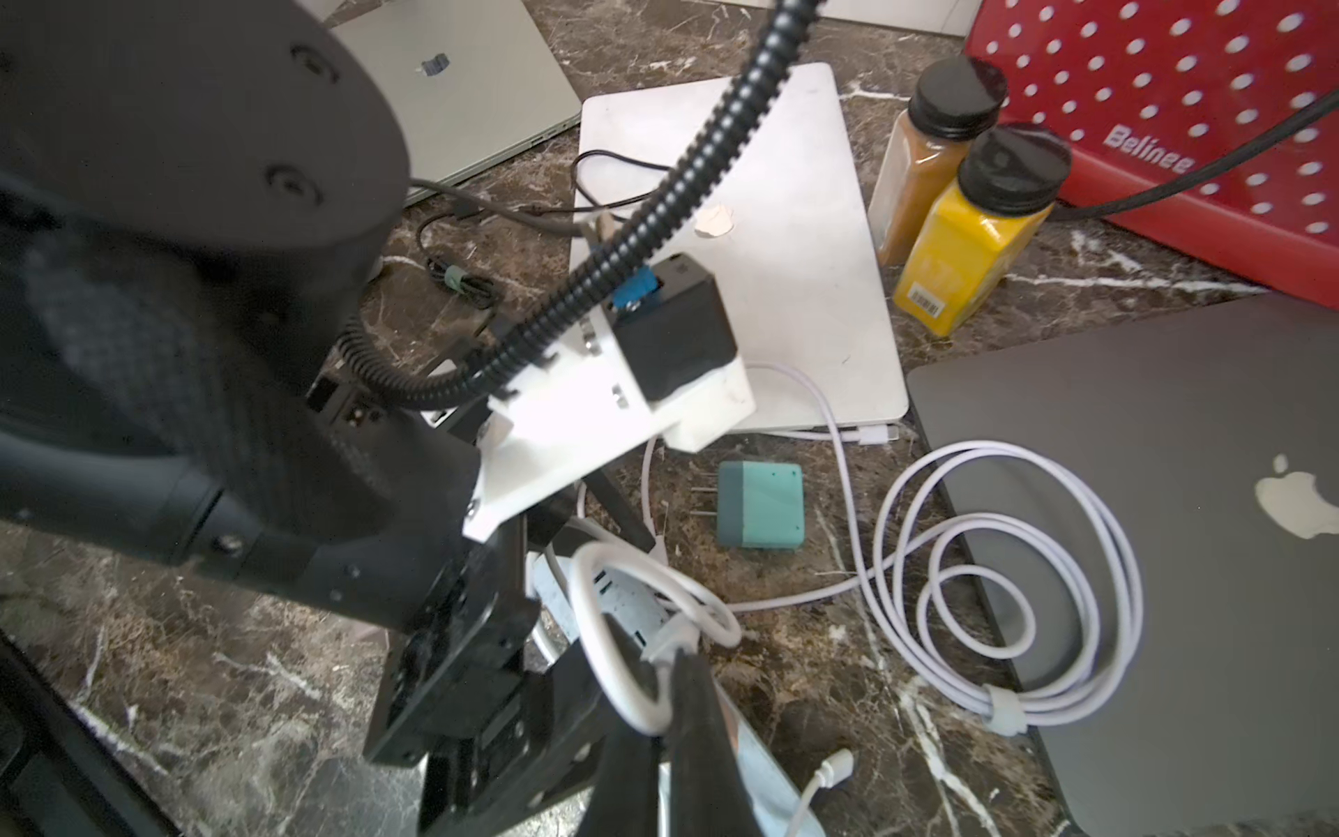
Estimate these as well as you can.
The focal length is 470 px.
> The teal adapter at pixel <760, 489> — how wide is it in reality?
a: 14 mm b: 83 mm c: 45 mm d: 25 mm
c
> Along the viewing direction, how far away is the silver MacBook at pixel <462, 68>?
a: 138 mm b: 252 mm c: 459 mm
c
> Based on this photo, what's the distance between the teal adapter at pixel <760, 489> and the silver MacBook at pixel <462, 68>?
a: 481 mm b: 253 mm c: 133 mm d: 914 mm
a
